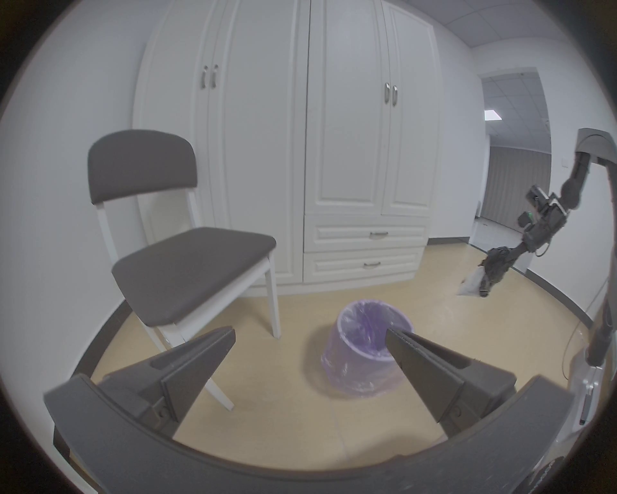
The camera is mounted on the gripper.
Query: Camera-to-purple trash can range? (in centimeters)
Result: Somewhere near 35.4 cm.
